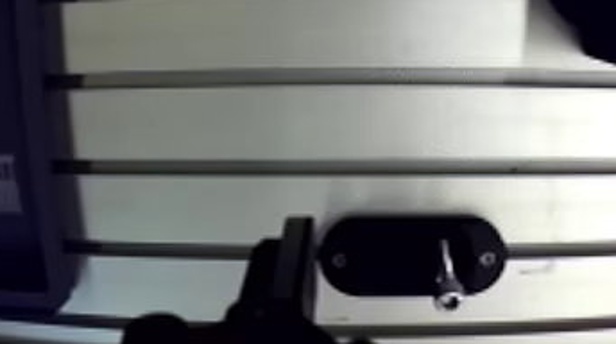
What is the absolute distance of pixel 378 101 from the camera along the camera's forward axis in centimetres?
36.6

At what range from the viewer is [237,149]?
14.89 inches

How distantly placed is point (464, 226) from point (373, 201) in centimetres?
5.2

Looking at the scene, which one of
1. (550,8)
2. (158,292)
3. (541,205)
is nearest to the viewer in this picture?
(550,8)

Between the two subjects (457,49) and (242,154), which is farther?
(242,154)

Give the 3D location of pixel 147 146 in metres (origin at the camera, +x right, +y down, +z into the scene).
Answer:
(-0.091, -0.014, 0.382)

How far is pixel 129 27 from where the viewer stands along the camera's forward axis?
0.366 m

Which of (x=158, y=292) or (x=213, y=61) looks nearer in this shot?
(x=213, y=61)

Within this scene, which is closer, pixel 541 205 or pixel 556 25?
pixel 556 25

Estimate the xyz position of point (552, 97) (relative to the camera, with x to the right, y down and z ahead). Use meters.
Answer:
(0.133, -0.040, 0.357)

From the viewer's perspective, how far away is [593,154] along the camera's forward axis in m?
0.363

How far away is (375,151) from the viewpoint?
14.67 inches

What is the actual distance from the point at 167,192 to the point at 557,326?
9.77 inches

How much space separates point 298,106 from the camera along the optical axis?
37.0cm

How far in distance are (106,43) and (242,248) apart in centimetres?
14.0

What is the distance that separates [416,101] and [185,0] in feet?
0.446

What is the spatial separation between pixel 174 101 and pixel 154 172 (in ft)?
0.147

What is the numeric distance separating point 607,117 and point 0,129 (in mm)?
351

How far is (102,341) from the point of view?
41.8 cm

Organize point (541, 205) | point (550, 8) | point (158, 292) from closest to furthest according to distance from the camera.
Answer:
point (550, 8)
point (541, 205)
point (158, 292)

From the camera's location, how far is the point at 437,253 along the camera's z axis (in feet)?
1.214

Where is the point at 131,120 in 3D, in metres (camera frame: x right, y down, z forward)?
(-0.100, -0.028, 0.379)

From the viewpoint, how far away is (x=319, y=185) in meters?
0.380
